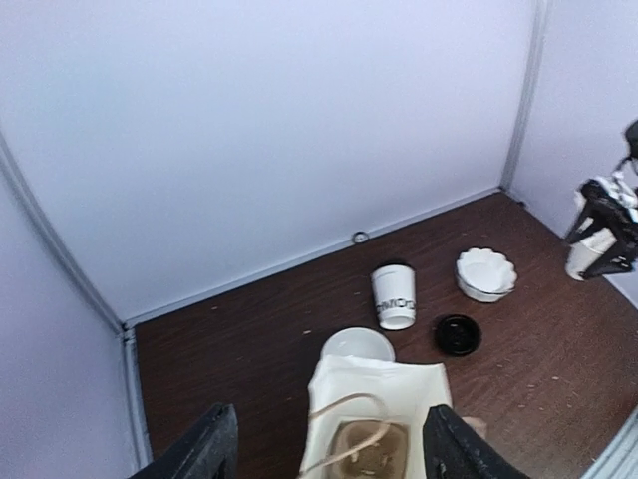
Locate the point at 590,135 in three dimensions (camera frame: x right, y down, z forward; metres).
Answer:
(0.688, -0.299, 0.659)

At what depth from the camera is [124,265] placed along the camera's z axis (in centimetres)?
60.8

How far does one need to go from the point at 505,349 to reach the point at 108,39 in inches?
34.50

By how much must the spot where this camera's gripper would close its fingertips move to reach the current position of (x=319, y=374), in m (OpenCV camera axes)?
(-0.009, 0.069, 0.219)

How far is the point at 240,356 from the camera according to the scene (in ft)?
1.990

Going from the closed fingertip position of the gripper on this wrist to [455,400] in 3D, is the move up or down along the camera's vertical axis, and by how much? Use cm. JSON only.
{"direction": "down", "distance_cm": 21.0}

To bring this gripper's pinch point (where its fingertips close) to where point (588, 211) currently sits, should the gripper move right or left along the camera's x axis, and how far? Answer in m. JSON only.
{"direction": "right", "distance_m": 0.351}

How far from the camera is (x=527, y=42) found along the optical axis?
0.679 metres

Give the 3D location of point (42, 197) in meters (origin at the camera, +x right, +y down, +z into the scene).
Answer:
(-0.506, -0.093, 0.442)

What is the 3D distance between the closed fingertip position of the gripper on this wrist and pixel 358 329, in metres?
0.486

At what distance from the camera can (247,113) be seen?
544 mm

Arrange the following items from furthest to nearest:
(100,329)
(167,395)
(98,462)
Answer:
(100,329), (167,395), (98,462)

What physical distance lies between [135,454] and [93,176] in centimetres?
50.5

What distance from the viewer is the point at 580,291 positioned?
2.153 feet

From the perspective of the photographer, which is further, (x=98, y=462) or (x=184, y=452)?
(x=98, y=462)

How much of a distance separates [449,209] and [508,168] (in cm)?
28.3

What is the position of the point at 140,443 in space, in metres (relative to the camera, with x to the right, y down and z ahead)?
(-0.342, 0.352, 0.476)

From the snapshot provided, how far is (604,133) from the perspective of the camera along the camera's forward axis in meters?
0.618

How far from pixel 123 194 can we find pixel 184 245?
0.174 metres

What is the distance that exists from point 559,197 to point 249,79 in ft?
2.910

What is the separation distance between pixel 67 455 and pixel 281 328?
0.456 m

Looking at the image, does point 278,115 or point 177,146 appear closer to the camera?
point 177,146

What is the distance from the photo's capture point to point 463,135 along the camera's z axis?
2.600ft

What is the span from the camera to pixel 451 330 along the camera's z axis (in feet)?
2.006

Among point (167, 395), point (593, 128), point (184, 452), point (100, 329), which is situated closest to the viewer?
point (184, 452)

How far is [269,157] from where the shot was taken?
616mm
